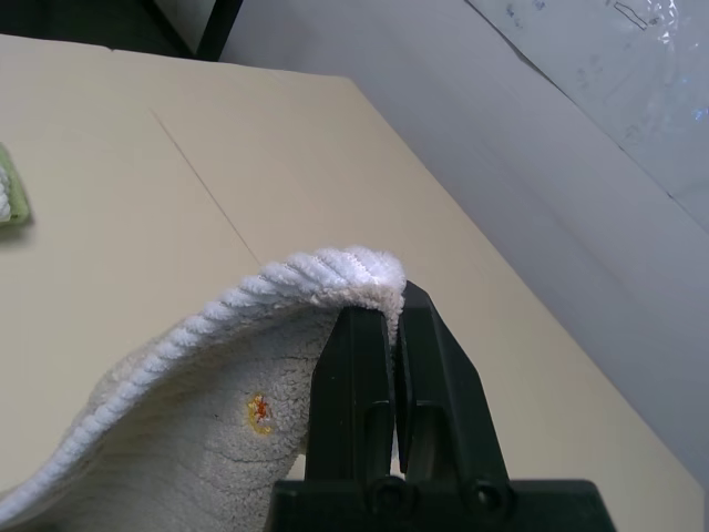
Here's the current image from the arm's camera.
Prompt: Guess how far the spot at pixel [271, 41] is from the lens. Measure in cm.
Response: 132.2

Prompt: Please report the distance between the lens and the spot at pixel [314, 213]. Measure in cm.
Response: 64.7

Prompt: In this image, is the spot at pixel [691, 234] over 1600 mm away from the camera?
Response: no

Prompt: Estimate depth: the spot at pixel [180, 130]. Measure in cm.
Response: 59.6

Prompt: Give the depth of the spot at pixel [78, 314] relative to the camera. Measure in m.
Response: 0.377

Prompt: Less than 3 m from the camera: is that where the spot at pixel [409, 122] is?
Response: yes

